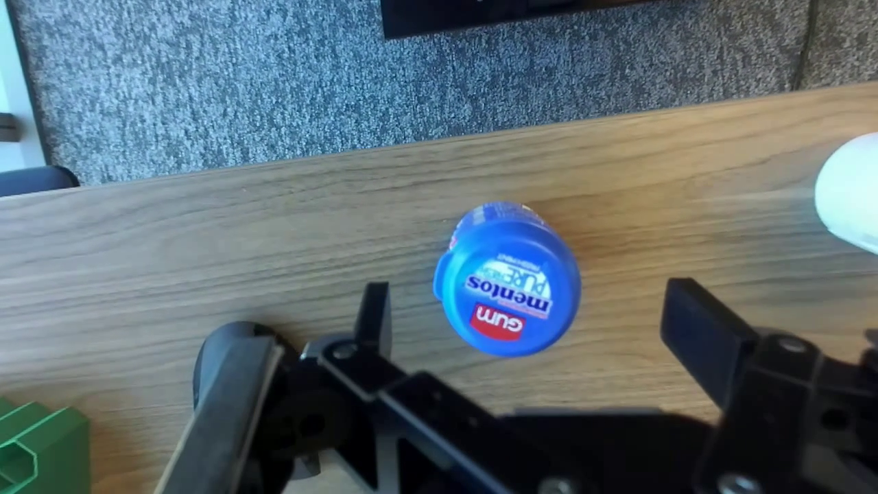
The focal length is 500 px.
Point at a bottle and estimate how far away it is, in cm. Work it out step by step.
Location: (507, 296)
Endpoints: (456, 332), (555, 233)
Size in pixels = sqrt((555 - 456)^2 + (332 - 233)^2) = 140 px
True size: about 5.4 cm
Distance = focal length * true size / size in pixels = 500 * 5.4 / 140 = 19.3 cm
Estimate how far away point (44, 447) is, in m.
0.307
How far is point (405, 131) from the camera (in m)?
1.013
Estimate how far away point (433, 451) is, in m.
0.082
